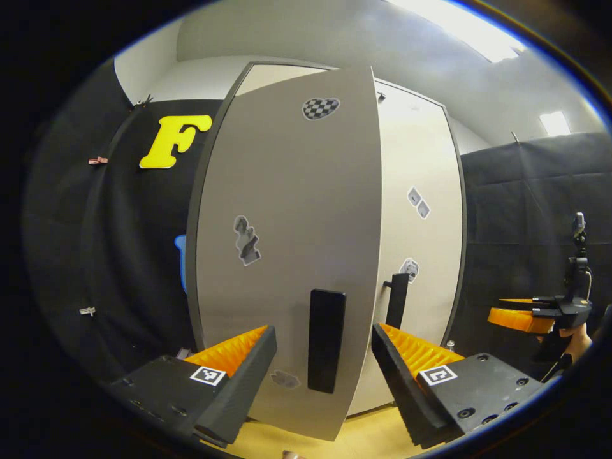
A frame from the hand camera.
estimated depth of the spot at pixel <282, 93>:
9 inches
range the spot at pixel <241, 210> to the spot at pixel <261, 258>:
3 inches
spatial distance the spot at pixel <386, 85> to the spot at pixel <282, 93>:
13 inches
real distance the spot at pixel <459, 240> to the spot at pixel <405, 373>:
15 inches
